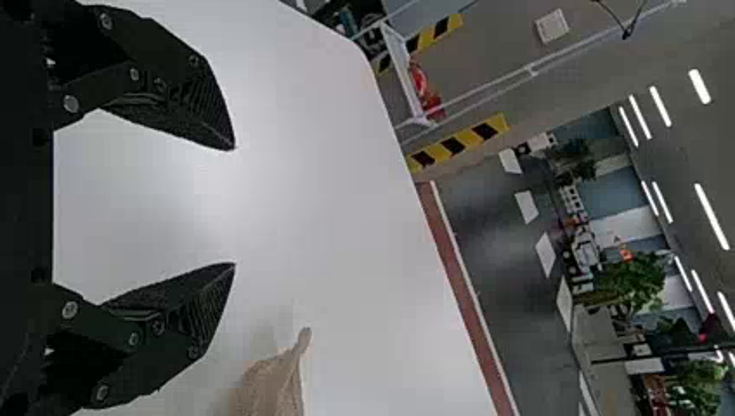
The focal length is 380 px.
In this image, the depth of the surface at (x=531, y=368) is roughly 363.8 cm.
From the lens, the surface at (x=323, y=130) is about 46.2 cm away.
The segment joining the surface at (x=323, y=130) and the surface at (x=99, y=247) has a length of 28.6 cm.
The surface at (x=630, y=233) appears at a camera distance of 1244.2 cm.
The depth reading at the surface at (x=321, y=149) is 44.4 cm.
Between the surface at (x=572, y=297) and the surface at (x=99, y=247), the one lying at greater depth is the surface at (x=572, y=297).
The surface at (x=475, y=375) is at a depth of 56.2 cm.
